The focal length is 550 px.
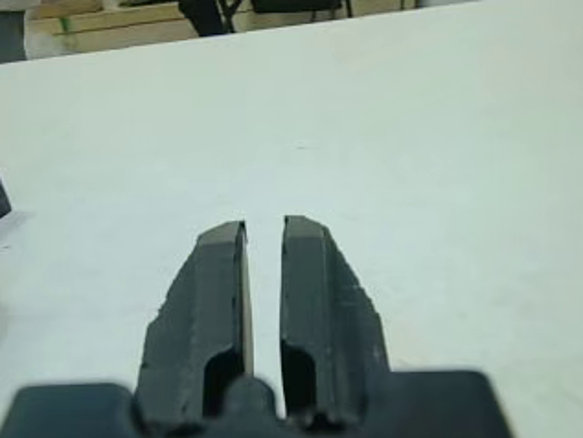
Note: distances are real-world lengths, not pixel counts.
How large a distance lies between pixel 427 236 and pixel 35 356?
15.1cm

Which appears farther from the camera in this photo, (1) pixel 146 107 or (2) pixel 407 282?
(1) pixel 146 107

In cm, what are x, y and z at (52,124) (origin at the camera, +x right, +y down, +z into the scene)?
(-18.5, -7.3, 42.1)

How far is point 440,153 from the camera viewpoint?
0.30m

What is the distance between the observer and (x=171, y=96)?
46.3 cm

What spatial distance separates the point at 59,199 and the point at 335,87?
0.24 m

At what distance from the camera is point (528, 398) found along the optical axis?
14.1cm

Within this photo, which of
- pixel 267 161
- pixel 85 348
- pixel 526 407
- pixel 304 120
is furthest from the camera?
pixel 304 120

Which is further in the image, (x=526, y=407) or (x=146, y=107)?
(x=146, y=107)

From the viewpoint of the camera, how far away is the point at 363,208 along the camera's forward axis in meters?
0.25

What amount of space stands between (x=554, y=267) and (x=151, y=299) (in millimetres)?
143

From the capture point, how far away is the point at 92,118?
423mm

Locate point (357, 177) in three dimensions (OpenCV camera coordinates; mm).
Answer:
(34, -21, 282)

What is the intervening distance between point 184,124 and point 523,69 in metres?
0.26

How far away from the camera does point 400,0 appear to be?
9.262 ft

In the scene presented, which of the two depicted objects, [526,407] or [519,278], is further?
[519,278]

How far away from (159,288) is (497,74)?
340 mm

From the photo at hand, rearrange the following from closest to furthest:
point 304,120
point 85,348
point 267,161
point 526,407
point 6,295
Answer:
point 526,407, point 85,348, point 6,295, point 267,161, point 304,120

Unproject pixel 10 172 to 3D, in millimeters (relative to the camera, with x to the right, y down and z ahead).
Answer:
(-174, -29, 333)

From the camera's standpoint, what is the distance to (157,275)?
0.686 feet

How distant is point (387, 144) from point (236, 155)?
0.289 ft

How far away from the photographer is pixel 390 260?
20.7cm

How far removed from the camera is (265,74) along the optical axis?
1.645 feet
